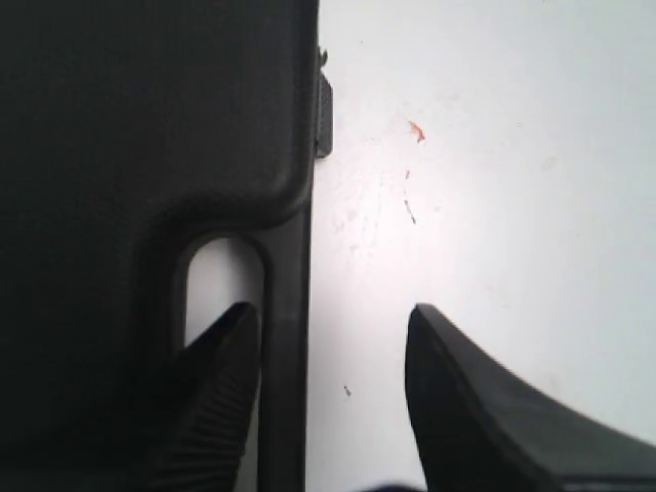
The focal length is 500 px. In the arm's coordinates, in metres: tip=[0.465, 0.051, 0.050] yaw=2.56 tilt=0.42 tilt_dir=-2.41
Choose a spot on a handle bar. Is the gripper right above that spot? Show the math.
Handle bar: at (285, 339)
Going straight down, the gripper lands at: (318, 344)
Gap right in the picture ~ -0.011 m
Gap up in the picture ~ 0.001 m
Picture right, in the arm's axes = (cos(yaw), sin(yaw)) = (cos(2.56), sin(2.56)) = (-0.836, 0.549)
Picture up, in the arm's axes = (-sin(yaw), cos(yaw)) = (-0.549, -0.836)
Move = gap right * picture right + gap up * picture up = -0.011 * (-0.836, 0.549) + 0.001 * (-0.549, -0.836) = (0.009, -0.007) m
New position = tip + move = (0.465, 0.051) + (0.009, -0.007) = (0.474, 0.044) m
Distance to move = sqrt(0.009**2 + (-0.007)**2) = 0.011 m
Lined up (within 0.02 m)? 0.011 < 0.02, so yes
